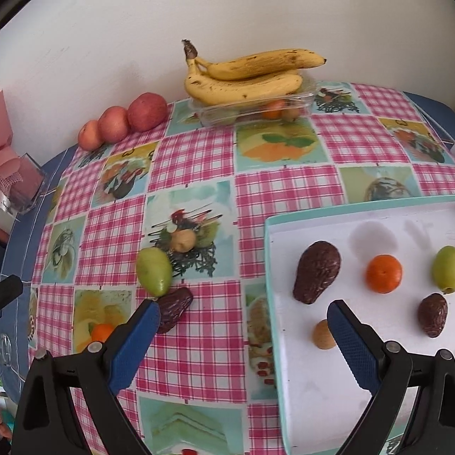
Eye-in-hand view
> Panning which way, right or left, would be sensible if you want the white tray near (322, 401) centred in the shot?
1: left
2: right
2
> Would you be wrong to say the white tray near (322, 401) is in neither the centre nor the left of the picture?
1: no
2: yes
1
> If this photo were placed immediately to the right of another photo, would the dark wrinkled fruit near (320, 261) be closer to the join than to this photo's outer edge?
1: no
2: yes
1
